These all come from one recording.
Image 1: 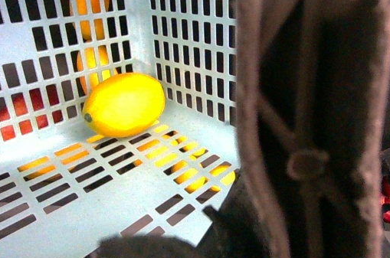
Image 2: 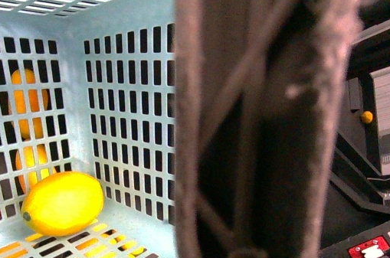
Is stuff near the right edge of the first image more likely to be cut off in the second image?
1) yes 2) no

2)

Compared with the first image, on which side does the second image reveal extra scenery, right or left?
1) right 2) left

1)

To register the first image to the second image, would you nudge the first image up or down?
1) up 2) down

2)

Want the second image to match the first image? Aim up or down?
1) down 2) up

1)

